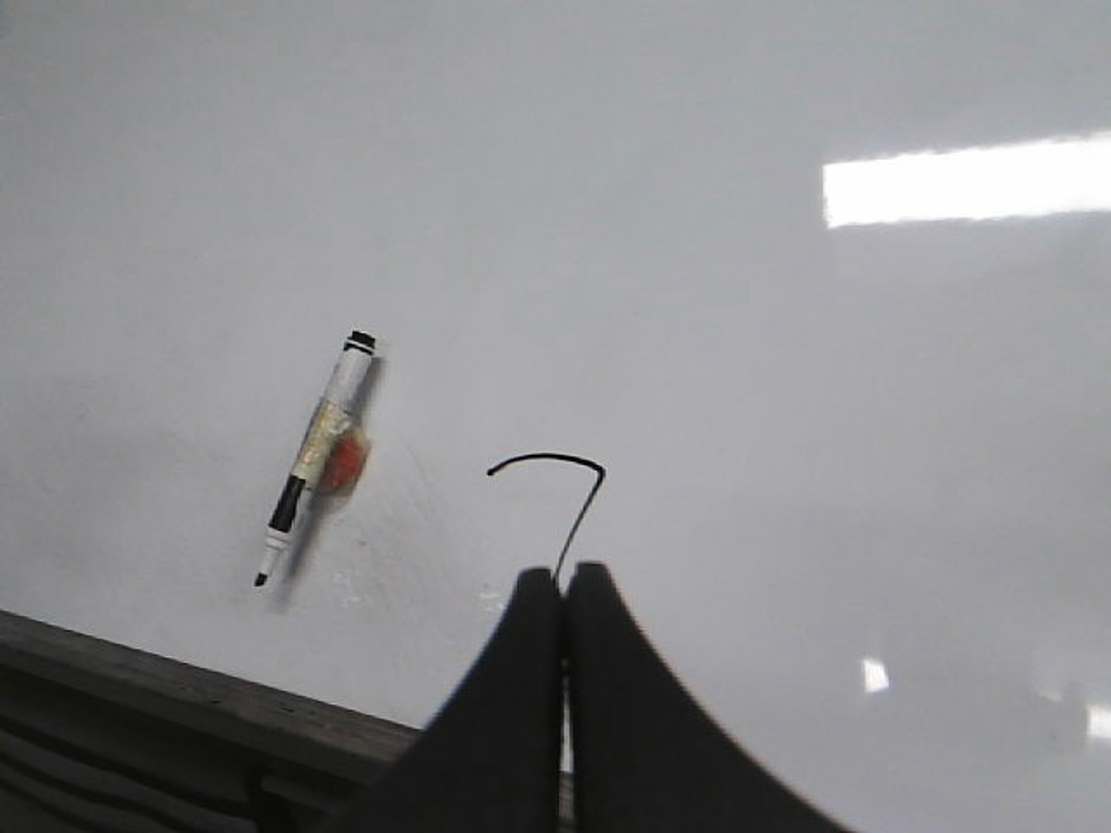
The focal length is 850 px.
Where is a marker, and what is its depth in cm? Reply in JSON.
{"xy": [334, 417], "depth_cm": 42.9}
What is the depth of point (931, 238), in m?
0.345
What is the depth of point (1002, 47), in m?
0.351
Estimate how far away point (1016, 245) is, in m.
0.331
